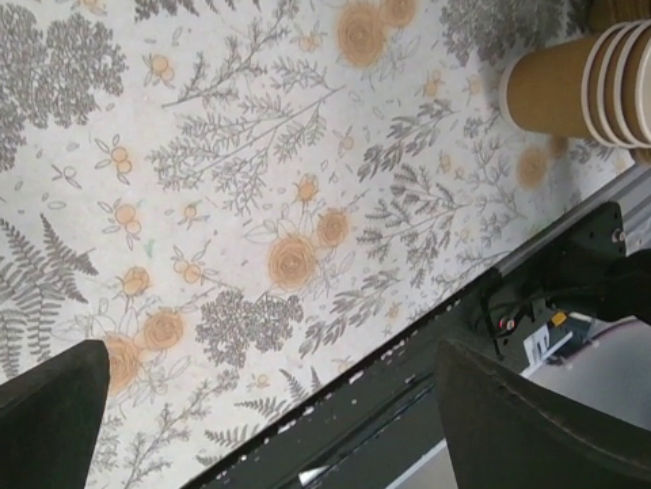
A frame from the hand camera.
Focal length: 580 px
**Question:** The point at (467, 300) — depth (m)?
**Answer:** Somewhere near 0.537 m.

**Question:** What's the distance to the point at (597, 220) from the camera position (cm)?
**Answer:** That's 60.9 cm.

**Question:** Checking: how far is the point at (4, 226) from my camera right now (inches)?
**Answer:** It's about 12.7 in away.

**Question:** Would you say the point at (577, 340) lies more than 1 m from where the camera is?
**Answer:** Nope

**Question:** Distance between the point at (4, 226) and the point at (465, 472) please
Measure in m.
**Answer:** Roughly 0.298 m.

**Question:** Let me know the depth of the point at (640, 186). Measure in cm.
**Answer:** Close to 65.4 cm.

